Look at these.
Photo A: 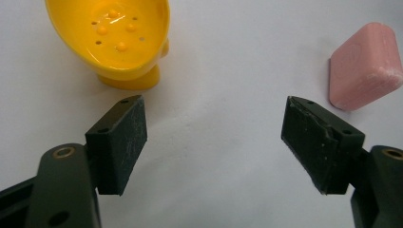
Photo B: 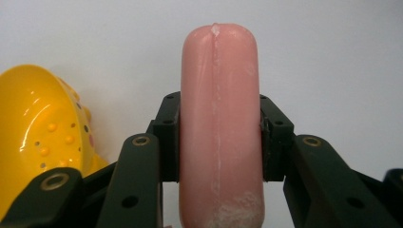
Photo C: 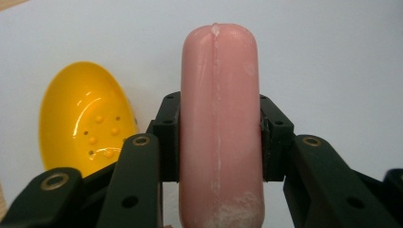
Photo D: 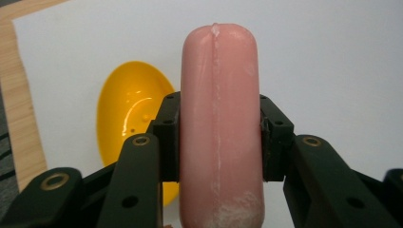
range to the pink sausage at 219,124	8.0 cm
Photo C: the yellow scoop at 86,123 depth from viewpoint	19.5 cm
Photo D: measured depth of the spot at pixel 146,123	20.0 cm
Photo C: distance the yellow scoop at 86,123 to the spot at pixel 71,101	2.4 cm
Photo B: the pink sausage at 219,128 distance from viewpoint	7.9 cm
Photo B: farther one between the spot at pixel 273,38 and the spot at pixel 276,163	the spot at pixel 273,38
